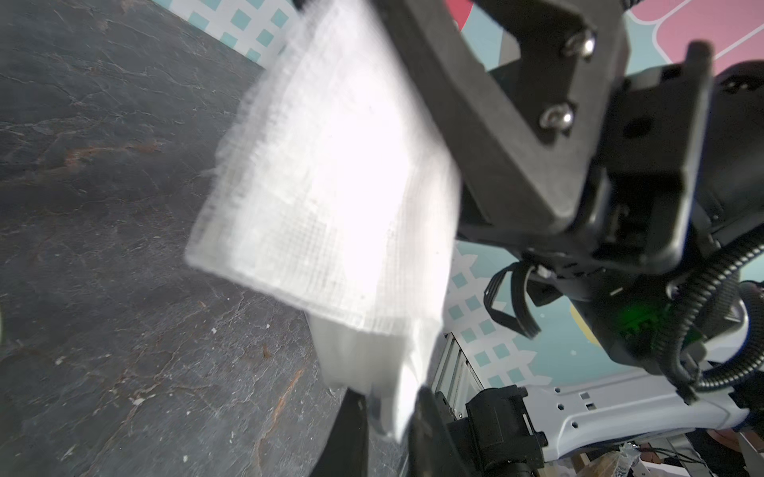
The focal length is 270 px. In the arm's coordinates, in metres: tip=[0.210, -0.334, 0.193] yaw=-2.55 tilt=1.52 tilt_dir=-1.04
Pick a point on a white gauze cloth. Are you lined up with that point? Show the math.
White gauze cloth: pixel (331, 185)
Where the gripper would land if it went straight down: (385, 382)
Error right in the picture ~ -0.062 m
Error up in the picture ~ -0.001 m
Picture right, in the arm's axes = (cos(yaw), sin(yaw)) = (cos(-2.55), sin(-2.55)) = (-0.830, -0.558)
Picture up, in the arm's axes = (-sin(yaw), cos(yaw)) = (0.558, -0.830)
Move = error right * picture right + error up * picture up = -0.062 * (-0.830, -0.558) + (-0.001) * (0.558, -0.830) = (0.051, 0.035) m
Target = tip + move = (0.210, -0.334) + (0.051, 0.035) = (0.261, -0.299) m
Distance to move = sqrt(0.051**2 + 0.035**2) = 0.062 m
Lined up (within 0.02 m)? 0.062 >= 0.02, so no
